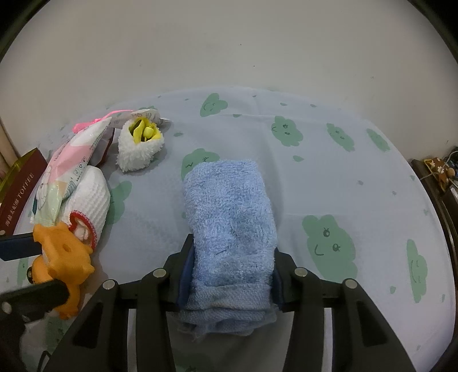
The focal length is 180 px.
[request] Give the depth of the cloud-print sheet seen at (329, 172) relative to the camera. (Unit: inches)
[reply] 6.6
[request] What gripper opening do I need for the folded blue towel? (Unit: inches)
[reply] 1.8
[request] what is distance of the folded blue towel to the camera
(Unit: inches)
[reply] 4.0
